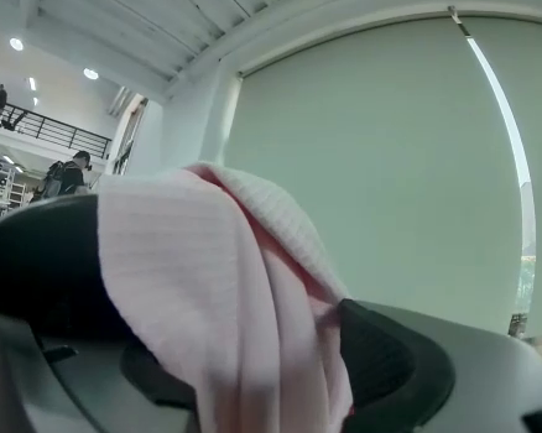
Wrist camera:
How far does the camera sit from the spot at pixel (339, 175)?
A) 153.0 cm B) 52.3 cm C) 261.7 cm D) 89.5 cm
D
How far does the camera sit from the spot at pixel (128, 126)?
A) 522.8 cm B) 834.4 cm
A
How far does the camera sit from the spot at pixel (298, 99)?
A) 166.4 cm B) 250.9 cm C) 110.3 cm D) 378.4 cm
C
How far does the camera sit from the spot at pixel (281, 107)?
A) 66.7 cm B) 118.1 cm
B
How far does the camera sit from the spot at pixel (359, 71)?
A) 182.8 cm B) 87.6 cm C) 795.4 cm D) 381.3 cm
B
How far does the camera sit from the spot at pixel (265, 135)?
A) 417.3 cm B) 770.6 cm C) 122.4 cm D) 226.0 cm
C
